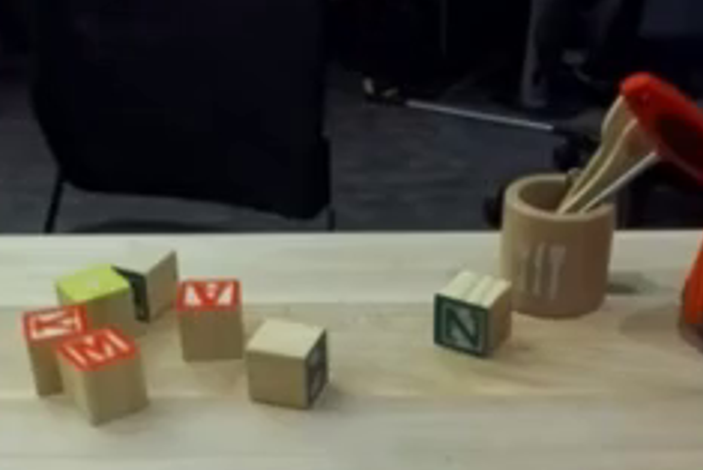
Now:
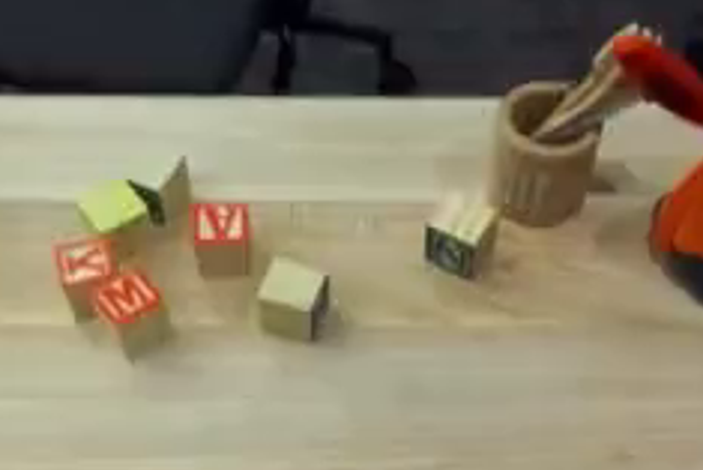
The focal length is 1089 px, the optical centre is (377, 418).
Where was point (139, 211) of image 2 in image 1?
[120, 287]
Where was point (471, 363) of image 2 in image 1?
[489, 424]
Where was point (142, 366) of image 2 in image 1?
[108, 430]
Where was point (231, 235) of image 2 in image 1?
[220, 302]
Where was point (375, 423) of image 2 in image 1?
out of view
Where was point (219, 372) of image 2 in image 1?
[197, 434]
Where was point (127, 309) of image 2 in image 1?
[95, 358]
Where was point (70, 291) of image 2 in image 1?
[34, 350]
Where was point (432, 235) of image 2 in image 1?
[441, 304]
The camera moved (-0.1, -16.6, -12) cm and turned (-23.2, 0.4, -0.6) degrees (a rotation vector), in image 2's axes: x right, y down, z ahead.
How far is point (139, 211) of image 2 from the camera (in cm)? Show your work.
Match in image 1: (120, 287)
Lens distortion: small
Without the rotation = (120, 287) rotated by (23.2, -0.4, 0.6) degrees = (77, -216)
Disparity in y = -216 - 211 = -427 px
Pixels from centre = -216 - 418 = -634 px
Depth = (focal length * move down - pixels from centre * move ahead) / disparity = (1089 * (-16.6) - (-634) * (-12)) / (-427) = (-18077.4 - 7608) / (-427) = -25685.4 / (-427) = 60.2 cm
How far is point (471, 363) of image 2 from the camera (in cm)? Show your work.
Match in image 1: (489, 424)
Lens distortion: small
Without the rotation = (489, 424) rotated by (23.2, -0.4, 0.6) degrees = (493, -40)
Disparity in y = -40 - 363 = -403 px
Pixels from centre = -40 - 418 = -458 px
Depth = (focal length * move down - pixels from centre * move ahead) / disparity = (1089 * (-16.6) - (-458) * (-12)) / (-403) = (-18077.4 - 5496) / (-403) = -23573.4 / (-403) = 58.5 cm
